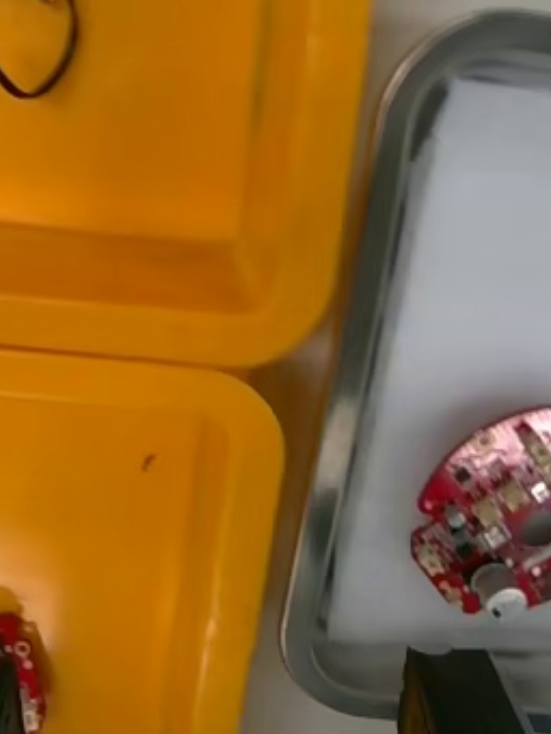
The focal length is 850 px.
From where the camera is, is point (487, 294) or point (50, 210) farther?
point (487, 294)

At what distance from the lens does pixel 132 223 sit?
0.943 feet

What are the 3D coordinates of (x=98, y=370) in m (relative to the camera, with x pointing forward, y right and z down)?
(0.237, -0.050, 0.001)

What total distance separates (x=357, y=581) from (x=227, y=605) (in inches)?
3.40

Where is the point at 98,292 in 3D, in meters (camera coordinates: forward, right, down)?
(0.238, -0.050, -0.021)

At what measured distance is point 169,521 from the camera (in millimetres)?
331

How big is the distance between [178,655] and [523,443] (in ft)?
0.514

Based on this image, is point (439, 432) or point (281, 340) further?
point (439, 432)

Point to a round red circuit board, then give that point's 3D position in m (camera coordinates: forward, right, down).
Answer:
(528,510), at (0.328, 0.093, 0.052)

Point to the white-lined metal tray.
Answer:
(368, 257)

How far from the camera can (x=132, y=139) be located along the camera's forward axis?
27.7 cm

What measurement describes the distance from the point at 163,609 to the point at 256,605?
0.086 metres

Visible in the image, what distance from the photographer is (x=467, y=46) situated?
0.825 ft

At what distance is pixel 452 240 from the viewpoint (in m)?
0.298

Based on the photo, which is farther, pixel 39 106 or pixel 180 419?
pixel 180 419

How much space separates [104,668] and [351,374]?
0.165m

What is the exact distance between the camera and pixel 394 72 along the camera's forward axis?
0.278 m

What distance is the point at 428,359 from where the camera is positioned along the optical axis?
1.029 feet

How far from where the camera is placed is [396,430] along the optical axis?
0.322 metres
